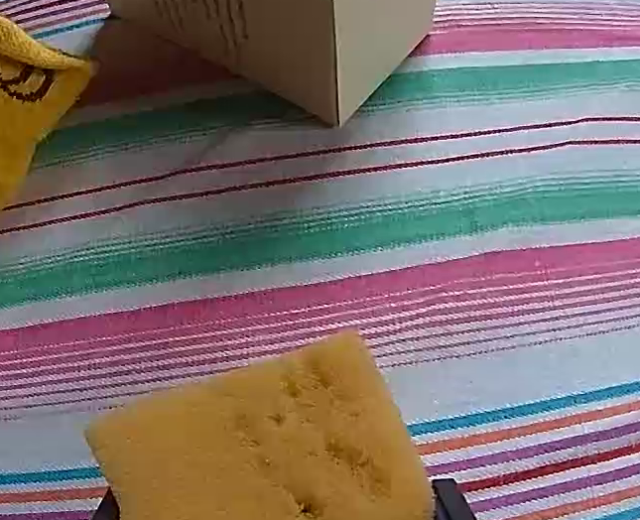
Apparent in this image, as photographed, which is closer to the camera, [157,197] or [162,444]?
[162,444]

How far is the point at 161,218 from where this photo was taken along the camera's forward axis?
0.518ft

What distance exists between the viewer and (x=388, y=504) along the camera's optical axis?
0.10 metres

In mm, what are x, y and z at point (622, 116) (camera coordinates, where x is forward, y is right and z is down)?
(170, 94, -46)

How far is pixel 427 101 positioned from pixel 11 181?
0.396ft

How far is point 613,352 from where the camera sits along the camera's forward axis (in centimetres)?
13.9

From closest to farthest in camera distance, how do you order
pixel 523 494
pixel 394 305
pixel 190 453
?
1. pixel 190 453
2. pixel 523 494
3. pixel 394 305

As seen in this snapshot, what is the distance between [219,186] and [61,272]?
4.8cm

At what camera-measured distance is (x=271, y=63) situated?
162 millimetres

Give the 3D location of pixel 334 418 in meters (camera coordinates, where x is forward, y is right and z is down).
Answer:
(0.107, 0.003, 0.028)

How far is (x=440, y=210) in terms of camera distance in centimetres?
15.7

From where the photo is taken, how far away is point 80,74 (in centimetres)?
15.6

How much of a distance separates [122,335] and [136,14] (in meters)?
0.11

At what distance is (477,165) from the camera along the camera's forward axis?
0.16 meters

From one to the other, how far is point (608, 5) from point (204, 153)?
0.502 feet

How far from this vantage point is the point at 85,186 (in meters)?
0.16

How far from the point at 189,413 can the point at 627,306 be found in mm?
112

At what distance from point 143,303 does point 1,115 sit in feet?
0.21

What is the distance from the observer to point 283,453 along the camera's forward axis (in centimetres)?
10.2

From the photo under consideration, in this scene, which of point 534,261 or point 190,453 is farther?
point 534,261

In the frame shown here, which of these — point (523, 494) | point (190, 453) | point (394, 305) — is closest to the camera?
point (190, 453)

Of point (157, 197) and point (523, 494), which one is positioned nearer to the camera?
point (523, 494)

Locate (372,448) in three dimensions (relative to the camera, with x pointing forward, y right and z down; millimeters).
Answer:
(104, 10, 33)
